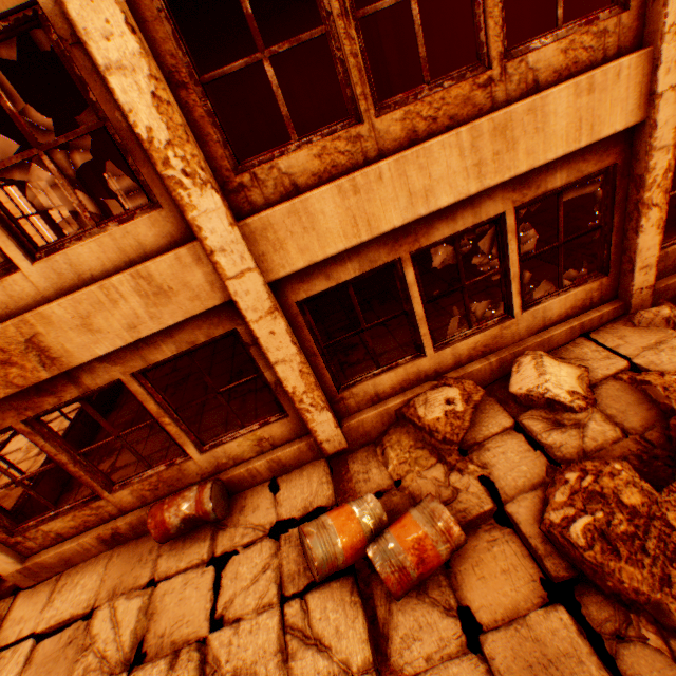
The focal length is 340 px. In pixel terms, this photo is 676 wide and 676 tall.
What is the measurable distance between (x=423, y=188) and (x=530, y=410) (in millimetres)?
3122

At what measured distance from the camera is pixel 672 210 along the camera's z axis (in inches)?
257

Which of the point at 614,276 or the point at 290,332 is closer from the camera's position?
the point at 290,332

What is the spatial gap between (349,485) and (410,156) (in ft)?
13.7

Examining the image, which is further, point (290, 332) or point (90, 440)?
point (90, 440)

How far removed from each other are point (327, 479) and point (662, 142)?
5.79 meters

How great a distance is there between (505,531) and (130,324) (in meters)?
4.54

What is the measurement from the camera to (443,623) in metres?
3.15

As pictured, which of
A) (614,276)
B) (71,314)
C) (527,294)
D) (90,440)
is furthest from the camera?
(90,440)

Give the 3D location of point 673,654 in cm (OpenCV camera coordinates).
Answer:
(248, 234, 250)

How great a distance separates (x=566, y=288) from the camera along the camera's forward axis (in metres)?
4.90

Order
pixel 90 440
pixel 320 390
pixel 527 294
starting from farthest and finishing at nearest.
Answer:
pixel 90 440 > pixel 527 294 > pixel 320 390

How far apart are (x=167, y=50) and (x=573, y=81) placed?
386cm

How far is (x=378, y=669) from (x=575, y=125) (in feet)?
19.0

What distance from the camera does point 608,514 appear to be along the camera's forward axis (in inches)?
114

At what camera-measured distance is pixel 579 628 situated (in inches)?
109

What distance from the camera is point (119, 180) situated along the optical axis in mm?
13914

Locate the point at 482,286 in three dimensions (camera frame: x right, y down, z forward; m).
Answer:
(2.84, -1.01, 6.66)

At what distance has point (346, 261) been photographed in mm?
3939

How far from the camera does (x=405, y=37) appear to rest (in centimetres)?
922

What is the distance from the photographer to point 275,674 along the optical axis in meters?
3.18

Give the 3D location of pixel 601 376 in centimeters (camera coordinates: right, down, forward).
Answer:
(344, 50, 441)

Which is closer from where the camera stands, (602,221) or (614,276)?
(602,221)
